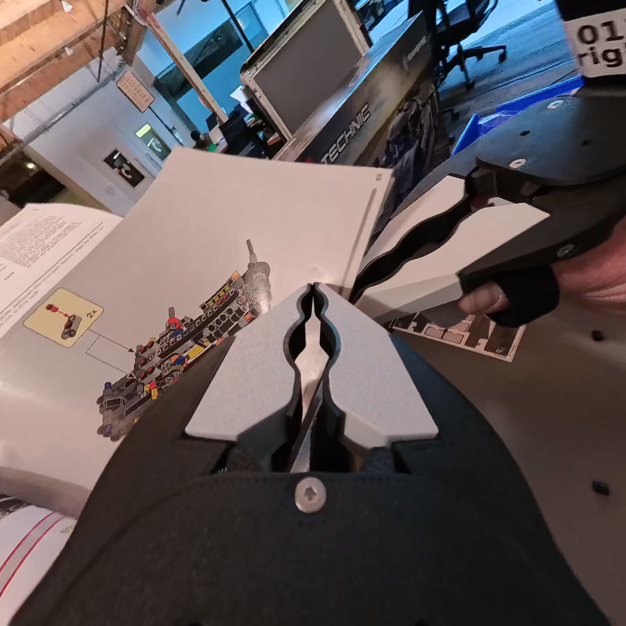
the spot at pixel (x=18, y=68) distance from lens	4111 mm
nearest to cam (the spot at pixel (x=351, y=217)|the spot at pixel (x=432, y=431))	the spot at pixel (x=432, y=431)
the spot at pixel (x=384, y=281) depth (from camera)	133 mm
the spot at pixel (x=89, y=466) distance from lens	150 mm
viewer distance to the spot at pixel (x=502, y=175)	130 mm
